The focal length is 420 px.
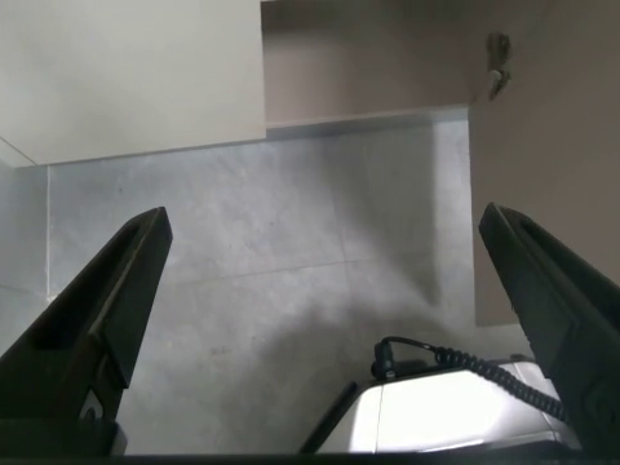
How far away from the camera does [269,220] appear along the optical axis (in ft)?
2.846

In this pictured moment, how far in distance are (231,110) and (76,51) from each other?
241 mm

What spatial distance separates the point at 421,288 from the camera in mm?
854

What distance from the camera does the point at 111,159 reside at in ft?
2.850

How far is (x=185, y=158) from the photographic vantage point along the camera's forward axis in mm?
884

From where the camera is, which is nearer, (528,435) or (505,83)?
(528,435)

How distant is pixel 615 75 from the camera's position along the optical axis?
51.4 centimetres

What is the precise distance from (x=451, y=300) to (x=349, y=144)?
0.394 meters

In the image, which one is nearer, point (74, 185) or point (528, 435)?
point (528, 435)

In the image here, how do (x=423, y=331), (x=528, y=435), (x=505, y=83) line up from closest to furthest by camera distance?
(x=528, y=435) < (x=505, y=83) < (x=423, y=331)

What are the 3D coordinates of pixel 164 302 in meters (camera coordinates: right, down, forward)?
(-0.285, 0.138, 0.808)

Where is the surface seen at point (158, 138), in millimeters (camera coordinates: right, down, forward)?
(-264, -163, 721)

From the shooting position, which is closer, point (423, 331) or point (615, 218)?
point (615, 218)

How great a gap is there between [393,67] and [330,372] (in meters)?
0.609

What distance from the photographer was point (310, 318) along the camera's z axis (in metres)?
0.822

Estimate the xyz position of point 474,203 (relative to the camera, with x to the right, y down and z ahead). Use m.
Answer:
(0.341, -0.060, 0.875)

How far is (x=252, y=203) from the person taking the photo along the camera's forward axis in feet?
2.863

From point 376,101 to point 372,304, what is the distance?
397 millimetres

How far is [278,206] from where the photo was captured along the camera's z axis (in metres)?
0.876

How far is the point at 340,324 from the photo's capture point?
82.3cm

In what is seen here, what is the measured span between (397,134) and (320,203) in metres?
0.237

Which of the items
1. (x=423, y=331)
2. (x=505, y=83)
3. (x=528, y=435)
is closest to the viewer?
(x=528, y=435)

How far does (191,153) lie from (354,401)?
60.8 centimetres
